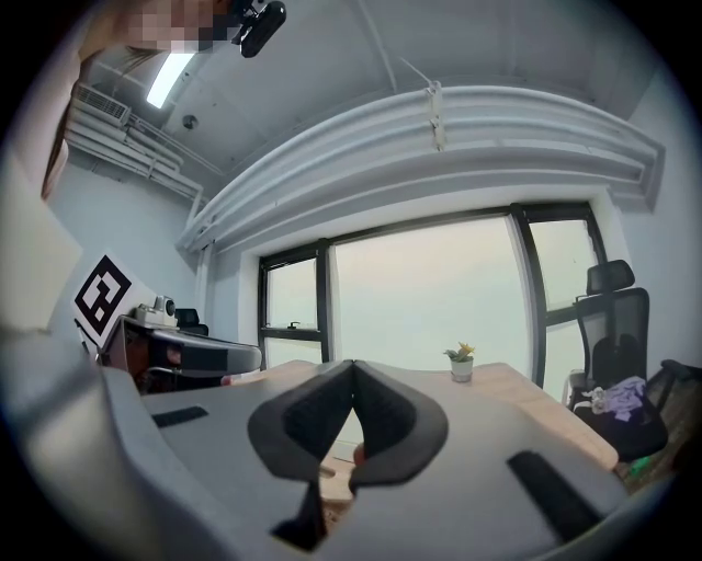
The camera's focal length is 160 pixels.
please estimate depth for the spot at pixel x=373, y=324
Measure in cm. Round it. Don't use digits.
Answer:
one hundred thirty-four centimetres
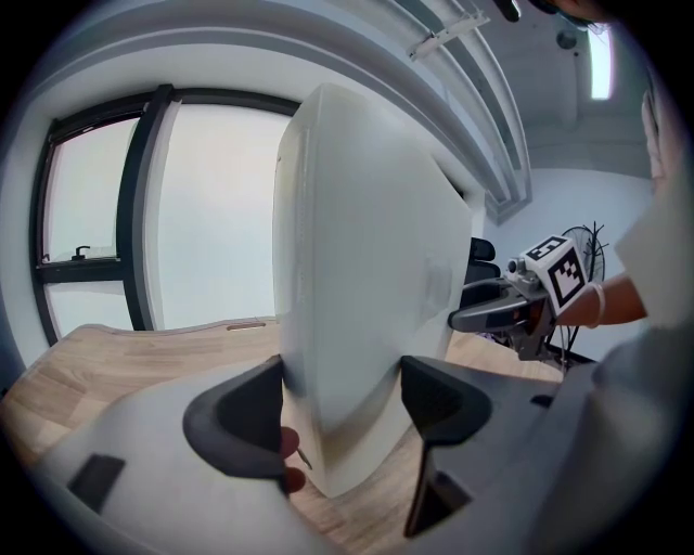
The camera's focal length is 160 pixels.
please estimate depth for the spot at pixel x=198, y=282
Measure in cm. Round it. Don't use digits.
Answer:
sixty-four centimetres
